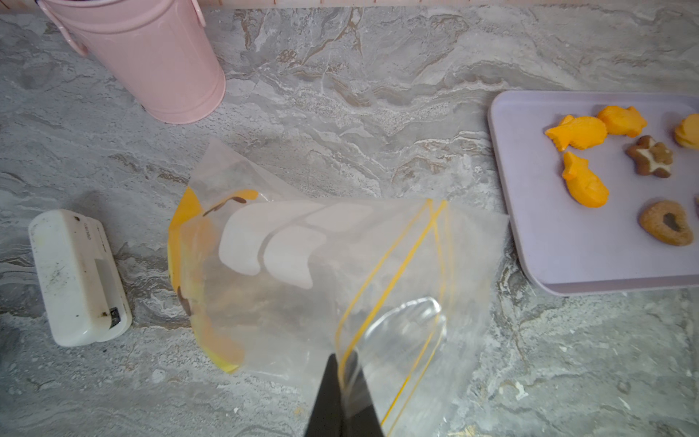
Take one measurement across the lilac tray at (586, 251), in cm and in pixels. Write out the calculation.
Actual size ≈ 22.9 cm
Opposite edges: (593, 92), (593, 292)
Apparent size = 292 - 92 = 200 px
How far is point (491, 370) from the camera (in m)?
0.22
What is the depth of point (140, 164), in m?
0.24
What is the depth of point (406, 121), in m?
0.28
